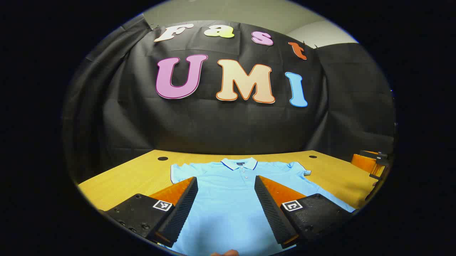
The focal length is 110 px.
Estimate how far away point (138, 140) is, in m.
0.572
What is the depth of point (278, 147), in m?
0.662
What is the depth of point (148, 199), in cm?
6.1
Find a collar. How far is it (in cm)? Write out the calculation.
Pixel: (250, 162)
Edge pixels: (222, 163), (257, 163)
Span in pixels = 257 - 222 = 35 px
Real span ≈ 15.3 cm
Depth = focal length · real span / span in pixels = 110 · 15.3 / 35 = 48.1 cm
